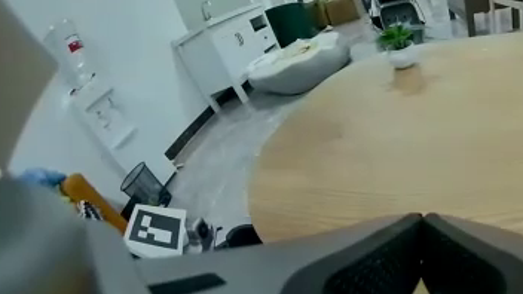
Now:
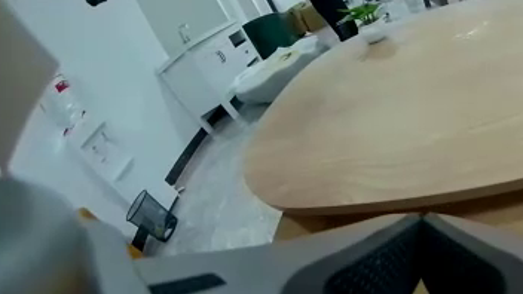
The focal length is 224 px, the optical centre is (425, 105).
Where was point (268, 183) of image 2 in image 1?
[276, 221]
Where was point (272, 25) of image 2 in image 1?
[295, 15]
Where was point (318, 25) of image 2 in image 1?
[340, 20]
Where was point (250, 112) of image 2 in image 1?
[260, 99]
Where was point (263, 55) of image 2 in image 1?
[282, 43]
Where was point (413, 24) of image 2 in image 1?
[443, 53]
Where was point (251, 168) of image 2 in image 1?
[259, 195]
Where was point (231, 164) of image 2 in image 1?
[233, 149]
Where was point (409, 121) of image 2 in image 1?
[435, 186]
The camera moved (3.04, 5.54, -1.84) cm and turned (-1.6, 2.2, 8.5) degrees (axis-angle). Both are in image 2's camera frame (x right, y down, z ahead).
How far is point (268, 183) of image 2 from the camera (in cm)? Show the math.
In image 1: (276, 221)
Lens distortion: too large to triangulate
Estimated depth ≈ 22.0 cm
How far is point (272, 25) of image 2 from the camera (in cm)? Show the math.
In image 1: (295, 15)
Lens distortion: too large to triangulate
Estimated depth ≈ 257.4 cm
